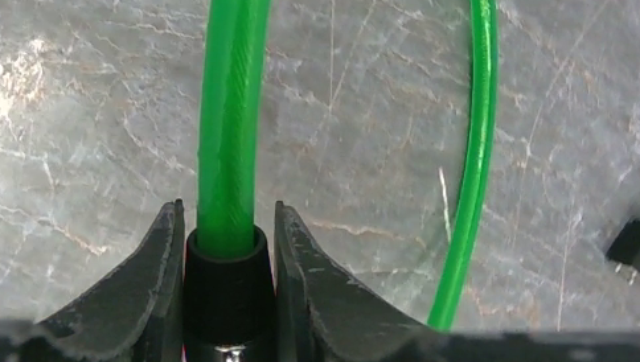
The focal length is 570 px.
I'm checking: the point at (401, 325) further than 20 centimeters from the camera? Write 1 for yes and 0 for no. 0
Camera-to-point at (132, 73) range? Estimated at 25.8 centimeters.
Tell me how far into the scene the point at (487, 253) sits, measured from the camera. It's roughly 35.0 centimeters from the lens.
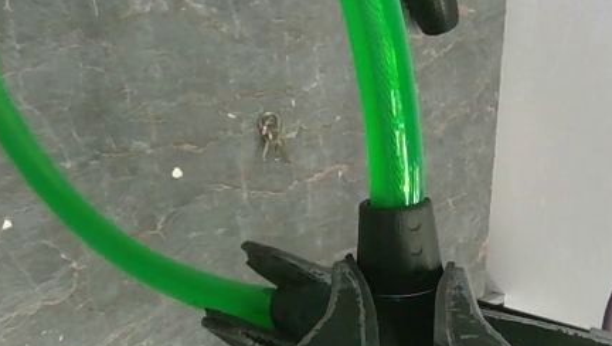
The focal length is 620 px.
I'm checking: the point at (349, 160) further than 100 centimeters from the camera? Write 1 for yes and 0 for no. 0
Camera-to-point at (466, 97) range? Estimated at 66.6 centimeters.
Tell me how far into the scene the point at (429, 111) sits, measured from the camera. It's roughly 61.0 centimeters from the lens.
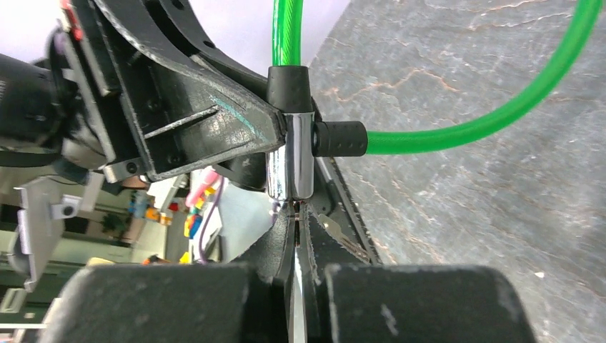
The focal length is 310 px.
I'm checking: the point at (564, 93) further than 12 centimeters from the camera? Write 1 for yes and 0 for no. 1
Camera-to-point at (476, 21) range? Estimated at 34.0 centimeters.
Tell me how far into the scene the point at (340, 65) sits, measured from the camera. It's roughly 54.6 centimeters from the lens.
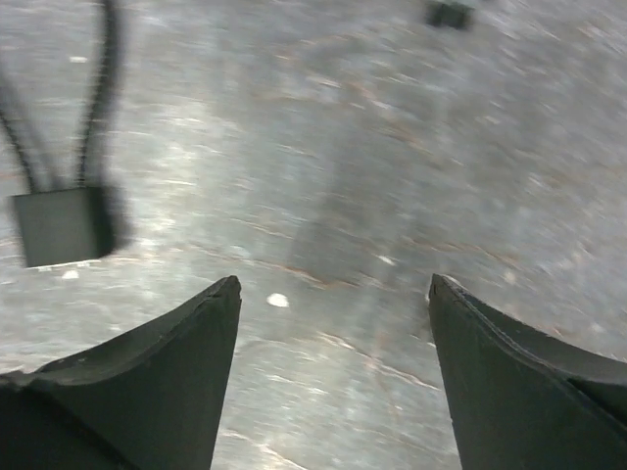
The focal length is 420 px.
I'm checking: the point at (49, 299) further than 30 centimeters from the camera? Write 1 for yes and 0 for no. 0
Camera-to-point at (318, 274) range? Estimated at 19.9 centimeters.
Tell me how far into the scene the point at (499, 411) sits, measured from the camera. It's roughly 8.2 centimeters from the lens.
